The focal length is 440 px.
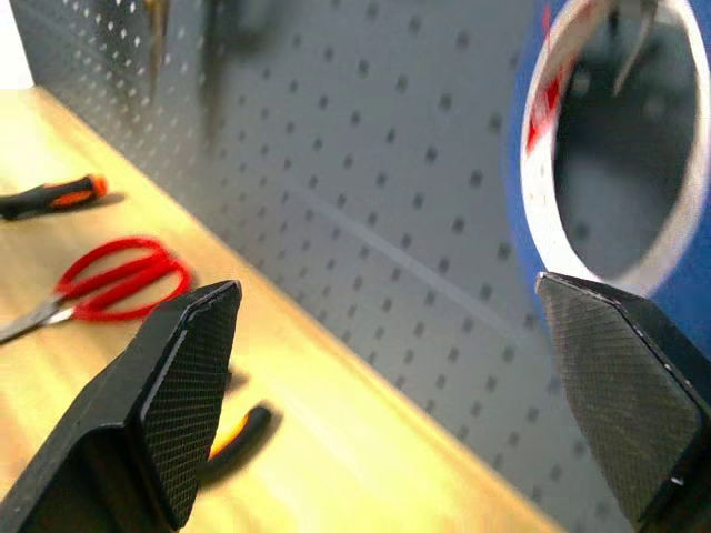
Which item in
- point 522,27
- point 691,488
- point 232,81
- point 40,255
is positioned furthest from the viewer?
point 40,255

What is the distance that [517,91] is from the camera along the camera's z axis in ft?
0.536

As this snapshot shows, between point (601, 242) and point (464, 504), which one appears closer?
point (601, 242)

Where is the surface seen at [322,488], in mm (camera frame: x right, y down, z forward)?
(-16, 119, 231)

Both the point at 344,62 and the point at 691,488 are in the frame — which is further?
the point at 344,62

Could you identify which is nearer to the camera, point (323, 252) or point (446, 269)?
point (446, 269)

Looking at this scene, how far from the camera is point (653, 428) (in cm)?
6.5

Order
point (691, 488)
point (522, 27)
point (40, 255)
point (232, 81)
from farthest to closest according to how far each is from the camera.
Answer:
point (40, 255) > point (232, 81) > point (522, 27) > point (691, 488)

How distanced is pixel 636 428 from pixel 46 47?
67.4 centimetres

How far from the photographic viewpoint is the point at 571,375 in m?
0.090

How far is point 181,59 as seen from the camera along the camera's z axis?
31.6cm

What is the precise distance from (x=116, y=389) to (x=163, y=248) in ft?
1.040

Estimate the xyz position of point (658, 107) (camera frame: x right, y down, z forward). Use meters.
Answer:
(0.092, -0.048, 0.130)

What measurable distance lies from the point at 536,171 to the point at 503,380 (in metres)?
0.108

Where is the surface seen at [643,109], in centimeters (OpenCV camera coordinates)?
(9.0, -4.8, 13.4)

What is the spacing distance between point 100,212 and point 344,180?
0.899 feet

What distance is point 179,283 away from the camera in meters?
0.330

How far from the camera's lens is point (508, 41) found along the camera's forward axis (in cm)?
15.9

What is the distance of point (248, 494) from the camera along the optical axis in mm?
222

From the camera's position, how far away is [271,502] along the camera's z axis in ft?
0.726

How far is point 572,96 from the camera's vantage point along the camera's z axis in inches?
5.87

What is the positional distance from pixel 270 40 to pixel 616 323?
238 mm

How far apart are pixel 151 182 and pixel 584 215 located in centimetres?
40.9
